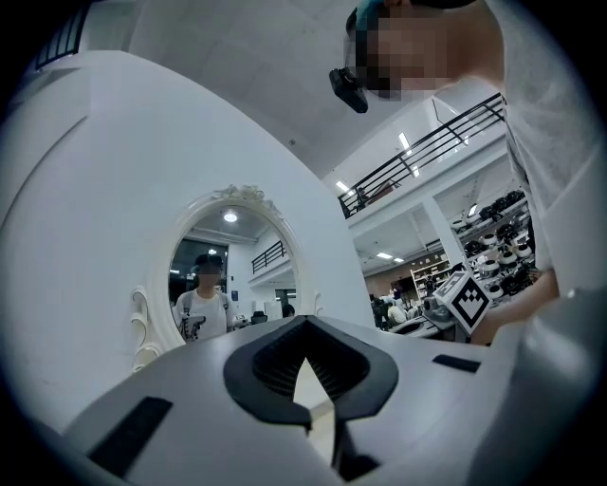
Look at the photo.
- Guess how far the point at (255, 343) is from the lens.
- Approximately 6.7 cm.
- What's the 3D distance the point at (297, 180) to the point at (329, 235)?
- Approximately 45.0 cm.
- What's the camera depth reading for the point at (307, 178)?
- Approximately 111.7 cm.
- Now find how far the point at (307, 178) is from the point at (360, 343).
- Approximately 120.5 cm.
